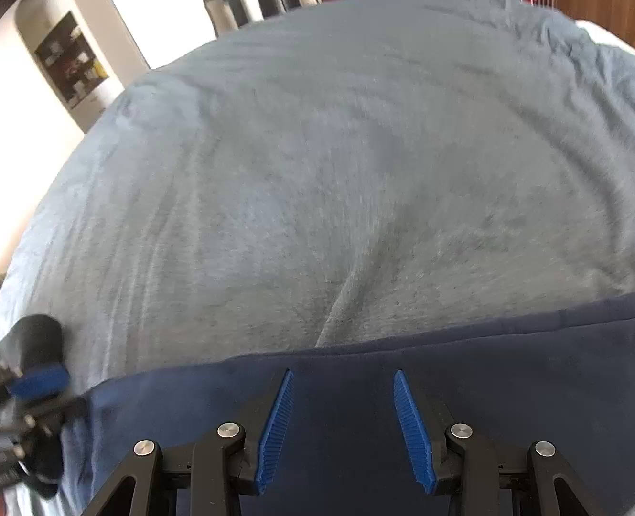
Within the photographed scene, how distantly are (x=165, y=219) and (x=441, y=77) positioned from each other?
34.4 centimetres

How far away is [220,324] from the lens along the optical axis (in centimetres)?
18.1

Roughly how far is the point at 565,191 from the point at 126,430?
0.343m

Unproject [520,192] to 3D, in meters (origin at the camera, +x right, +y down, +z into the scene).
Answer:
(0.145, -0.053, 0.176)

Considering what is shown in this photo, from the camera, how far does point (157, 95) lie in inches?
23.21

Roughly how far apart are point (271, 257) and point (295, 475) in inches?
5.28

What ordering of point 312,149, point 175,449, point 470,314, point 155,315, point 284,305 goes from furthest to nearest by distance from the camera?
point 312,149 → point 155,315 → point 284,305 → point 470,314 → point 175,449

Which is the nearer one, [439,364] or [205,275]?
[439,364]

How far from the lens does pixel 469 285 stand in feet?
0.494

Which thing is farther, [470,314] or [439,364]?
[470,314]

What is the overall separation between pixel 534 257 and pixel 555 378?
8.0 cm

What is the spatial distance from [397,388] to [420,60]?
41.0 centimetres

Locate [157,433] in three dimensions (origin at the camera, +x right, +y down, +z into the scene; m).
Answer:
(-0.089, 0.089, 0.120)

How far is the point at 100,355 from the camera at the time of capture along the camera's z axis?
0.647 ft

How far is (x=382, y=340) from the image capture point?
0.146 meters

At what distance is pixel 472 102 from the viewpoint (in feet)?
0.813

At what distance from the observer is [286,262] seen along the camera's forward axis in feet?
0.629

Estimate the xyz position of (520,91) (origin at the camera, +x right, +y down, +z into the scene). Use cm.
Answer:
(22.8, -20.7, 24.6)

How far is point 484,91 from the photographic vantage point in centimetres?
25.6

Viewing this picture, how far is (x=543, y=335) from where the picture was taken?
0.112 m

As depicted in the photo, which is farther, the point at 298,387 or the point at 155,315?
the point at 155,315

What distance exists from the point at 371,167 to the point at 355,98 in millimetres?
125

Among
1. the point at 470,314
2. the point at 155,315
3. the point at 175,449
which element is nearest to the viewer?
the point at 175,449
